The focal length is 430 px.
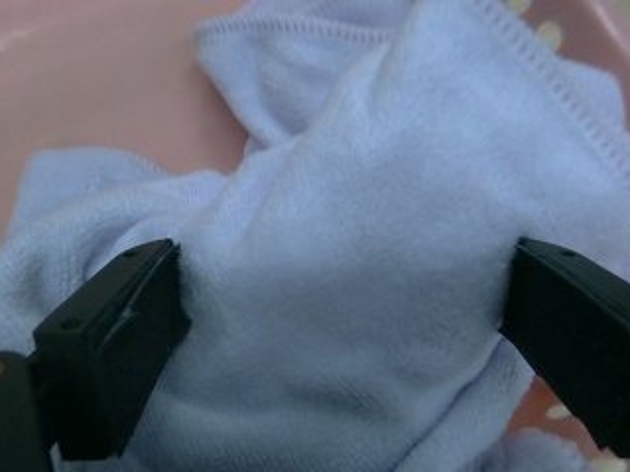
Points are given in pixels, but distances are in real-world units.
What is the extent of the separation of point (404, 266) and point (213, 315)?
4.1 cm

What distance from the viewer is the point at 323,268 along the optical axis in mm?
85

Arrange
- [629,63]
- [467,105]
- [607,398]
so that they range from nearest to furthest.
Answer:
[607,398] < [467,105] < [629,63]

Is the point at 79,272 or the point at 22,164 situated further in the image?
the point at 22,164

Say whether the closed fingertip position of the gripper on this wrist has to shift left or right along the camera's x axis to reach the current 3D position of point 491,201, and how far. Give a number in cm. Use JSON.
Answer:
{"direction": "right", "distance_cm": 3.0}

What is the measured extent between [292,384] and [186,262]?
3.5 cm

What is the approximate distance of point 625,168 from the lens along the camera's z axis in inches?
3.82

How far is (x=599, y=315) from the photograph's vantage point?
68mm

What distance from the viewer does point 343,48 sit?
13.3 cm

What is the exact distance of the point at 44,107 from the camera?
16.6 cm

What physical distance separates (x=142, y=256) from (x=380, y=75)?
0.197 ft

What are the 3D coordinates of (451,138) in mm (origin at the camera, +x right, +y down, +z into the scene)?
(27, -19, 86)

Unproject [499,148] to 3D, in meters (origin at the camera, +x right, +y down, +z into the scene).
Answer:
(0.038, -0.018, 0.089)

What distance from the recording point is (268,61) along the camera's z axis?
5.76 inches

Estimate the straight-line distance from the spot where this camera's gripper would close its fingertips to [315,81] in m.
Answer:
0.06

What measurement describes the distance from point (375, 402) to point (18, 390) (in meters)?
0.07

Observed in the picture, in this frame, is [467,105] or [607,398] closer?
[607,398]

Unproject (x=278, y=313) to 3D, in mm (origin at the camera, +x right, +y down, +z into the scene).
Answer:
(-8, 16, 87)

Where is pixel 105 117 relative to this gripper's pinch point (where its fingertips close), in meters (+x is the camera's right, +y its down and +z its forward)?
(-0.091, -0.056, 0.056)

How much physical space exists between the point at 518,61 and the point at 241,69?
0.10 metres

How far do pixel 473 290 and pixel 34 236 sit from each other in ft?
0.32

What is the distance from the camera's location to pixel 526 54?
9.3 cm

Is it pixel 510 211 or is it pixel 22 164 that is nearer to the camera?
pixel 510 211

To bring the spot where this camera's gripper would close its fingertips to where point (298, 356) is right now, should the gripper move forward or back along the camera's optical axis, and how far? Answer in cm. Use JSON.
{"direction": "back", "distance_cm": 2.4}

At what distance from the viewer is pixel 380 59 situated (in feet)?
0.29

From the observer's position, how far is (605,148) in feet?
0.32

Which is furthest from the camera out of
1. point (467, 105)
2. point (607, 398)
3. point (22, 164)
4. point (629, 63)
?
point (22, 164)
